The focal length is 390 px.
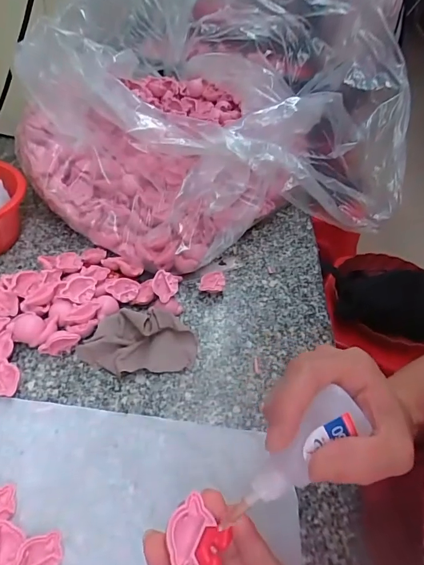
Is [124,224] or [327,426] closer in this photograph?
[327,426]

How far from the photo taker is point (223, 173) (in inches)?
18.89

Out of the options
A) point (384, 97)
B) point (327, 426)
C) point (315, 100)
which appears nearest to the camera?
point (327, 426)

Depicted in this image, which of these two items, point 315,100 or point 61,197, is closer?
point 61,197

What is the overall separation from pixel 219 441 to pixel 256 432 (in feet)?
0.114

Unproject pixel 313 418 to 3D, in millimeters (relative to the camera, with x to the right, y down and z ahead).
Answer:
(50, 67, 193)

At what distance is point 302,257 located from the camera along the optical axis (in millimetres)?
537

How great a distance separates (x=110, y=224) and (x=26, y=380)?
0.650 ft

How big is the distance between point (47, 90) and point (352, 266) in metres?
0.672

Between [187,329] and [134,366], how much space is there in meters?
0.071

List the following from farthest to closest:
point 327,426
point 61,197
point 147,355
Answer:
point 61,197 → point 147,355 → point 327,426

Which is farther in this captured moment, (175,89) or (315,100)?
(175,89)

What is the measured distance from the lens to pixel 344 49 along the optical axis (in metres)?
0.683

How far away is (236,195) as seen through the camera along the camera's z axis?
18.87 inches

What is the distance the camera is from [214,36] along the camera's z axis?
2.243 ft

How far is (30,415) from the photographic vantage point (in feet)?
1.138

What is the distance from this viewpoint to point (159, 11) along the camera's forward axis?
683 millimetres

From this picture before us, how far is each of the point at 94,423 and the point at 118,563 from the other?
0.107 m

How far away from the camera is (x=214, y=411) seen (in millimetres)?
368

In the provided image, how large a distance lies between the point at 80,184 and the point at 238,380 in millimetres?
298

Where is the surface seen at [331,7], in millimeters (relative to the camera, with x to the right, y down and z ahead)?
(217, -501, 712)

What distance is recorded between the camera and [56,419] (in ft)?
1.136

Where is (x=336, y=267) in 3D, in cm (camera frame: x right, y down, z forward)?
(28.0, -3.3, 88.1)
